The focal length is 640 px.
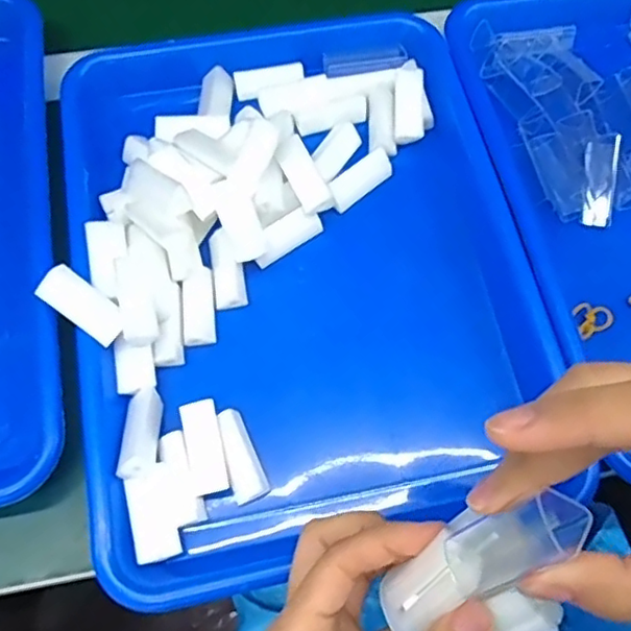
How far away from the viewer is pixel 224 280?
14.56 inches

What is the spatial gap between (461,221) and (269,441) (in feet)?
0.556

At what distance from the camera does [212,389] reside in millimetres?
358

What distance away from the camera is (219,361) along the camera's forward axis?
0.363 m

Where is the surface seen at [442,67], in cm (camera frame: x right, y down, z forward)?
(8.3, -16.2, 41.9)

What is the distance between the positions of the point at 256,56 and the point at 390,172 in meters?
0.124

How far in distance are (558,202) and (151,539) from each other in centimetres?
29.9

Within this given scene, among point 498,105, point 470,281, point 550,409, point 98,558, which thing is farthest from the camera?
point 498,105

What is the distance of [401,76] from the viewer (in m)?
0.412

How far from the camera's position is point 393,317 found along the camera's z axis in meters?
0.374

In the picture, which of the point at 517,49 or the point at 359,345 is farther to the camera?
the point at 517,49

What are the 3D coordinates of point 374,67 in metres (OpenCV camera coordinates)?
(0.040, -0.168, 0.434)

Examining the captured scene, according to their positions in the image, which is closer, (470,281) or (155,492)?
(155,492)

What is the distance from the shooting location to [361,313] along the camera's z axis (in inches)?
14.80

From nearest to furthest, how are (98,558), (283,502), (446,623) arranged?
(446,623) → (98,558) → (283,502)

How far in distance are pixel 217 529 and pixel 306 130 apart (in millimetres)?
249

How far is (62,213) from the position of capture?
1.190 ft

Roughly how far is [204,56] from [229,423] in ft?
0.823

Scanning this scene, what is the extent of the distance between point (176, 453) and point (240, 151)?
0.168 meters

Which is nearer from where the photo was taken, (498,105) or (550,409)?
(550,409)

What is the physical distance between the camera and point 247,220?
0.363 meters

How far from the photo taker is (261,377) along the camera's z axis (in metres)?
0.367

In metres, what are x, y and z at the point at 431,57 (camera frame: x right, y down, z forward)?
(0.076, -0.170, 0.424)
